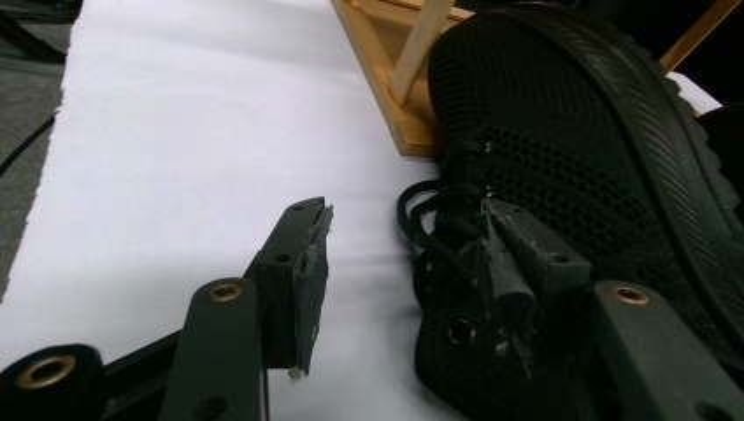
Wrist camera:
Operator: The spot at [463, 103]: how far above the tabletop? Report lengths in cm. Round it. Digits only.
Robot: 5
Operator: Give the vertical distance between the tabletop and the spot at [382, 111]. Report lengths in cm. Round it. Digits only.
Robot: 0
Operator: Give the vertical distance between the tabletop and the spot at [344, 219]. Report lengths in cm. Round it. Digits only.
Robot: 0
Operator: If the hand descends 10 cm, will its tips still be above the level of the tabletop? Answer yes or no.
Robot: no
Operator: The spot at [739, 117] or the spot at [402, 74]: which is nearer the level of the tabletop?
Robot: spot at [402, 74]
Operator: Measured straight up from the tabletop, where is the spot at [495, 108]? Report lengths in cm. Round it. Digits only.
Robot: 6
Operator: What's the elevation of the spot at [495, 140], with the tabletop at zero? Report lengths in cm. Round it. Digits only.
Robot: 5
